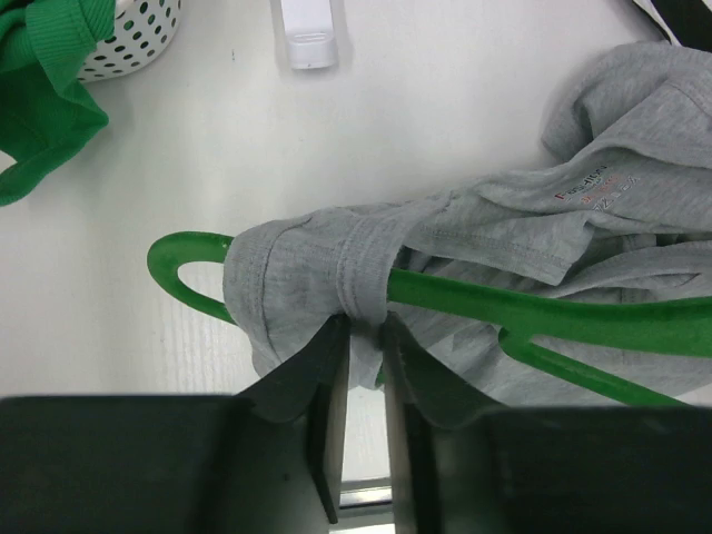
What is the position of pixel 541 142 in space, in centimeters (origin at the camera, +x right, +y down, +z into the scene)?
(11.4, -7.9, 27.3)

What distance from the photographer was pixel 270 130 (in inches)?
10.71

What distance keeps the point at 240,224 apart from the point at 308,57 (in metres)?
0.107

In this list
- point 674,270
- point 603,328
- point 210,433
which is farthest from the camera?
point 674,270

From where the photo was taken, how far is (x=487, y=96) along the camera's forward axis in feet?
0.896

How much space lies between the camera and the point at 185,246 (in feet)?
0.501

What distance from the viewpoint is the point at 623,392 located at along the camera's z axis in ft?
0.445

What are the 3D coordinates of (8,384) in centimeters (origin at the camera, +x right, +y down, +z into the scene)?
(-22.3, 7.4, 27.2)

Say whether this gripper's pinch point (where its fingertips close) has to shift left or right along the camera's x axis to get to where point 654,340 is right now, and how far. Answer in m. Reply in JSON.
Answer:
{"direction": "right", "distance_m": 0.065}

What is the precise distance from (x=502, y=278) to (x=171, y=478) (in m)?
0.223

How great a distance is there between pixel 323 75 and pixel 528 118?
133 mm

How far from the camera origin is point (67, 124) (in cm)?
23.0

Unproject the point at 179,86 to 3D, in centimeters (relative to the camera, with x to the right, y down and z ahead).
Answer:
(-11.5, -11.4, 27.1)

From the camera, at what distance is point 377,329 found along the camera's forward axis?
139 mm

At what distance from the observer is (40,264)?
27.1 centimetres

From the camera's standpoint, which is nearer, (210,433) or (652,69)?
(210,433)

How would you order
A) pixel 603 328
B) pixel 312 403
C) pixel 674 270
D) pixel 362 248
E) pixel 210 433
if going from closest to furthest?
pixel 210 433
pixel 312 403
pixel 603 328
pixel 362 248
pixel 674 270

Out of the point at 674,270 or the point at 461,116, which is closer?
the point at 674,270

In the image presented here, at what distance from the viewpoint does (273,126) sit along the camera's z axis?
0.272 m

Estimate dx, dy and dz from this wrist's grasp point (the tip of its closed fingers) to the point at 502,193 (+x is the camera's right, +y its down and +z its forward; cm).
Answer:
(7.4, -5.9, 8.2)

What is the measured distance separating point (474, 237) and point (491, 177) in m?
0.036

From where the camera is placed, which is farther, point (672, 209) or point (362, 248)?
point (672, 209)

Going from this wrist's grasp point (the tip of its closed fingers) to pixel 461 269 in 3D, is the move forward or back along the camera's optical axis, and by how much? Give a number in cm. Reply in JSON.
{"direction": "forward", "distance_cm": 9.6}

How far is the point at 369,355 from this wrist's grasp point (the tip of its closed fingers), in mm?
12

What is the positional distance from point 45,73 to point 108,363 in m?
0.167

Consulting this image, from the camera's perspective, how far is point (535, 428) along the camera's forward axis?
32 millimetres

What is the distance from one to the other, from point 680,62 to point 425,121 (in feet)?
0.471
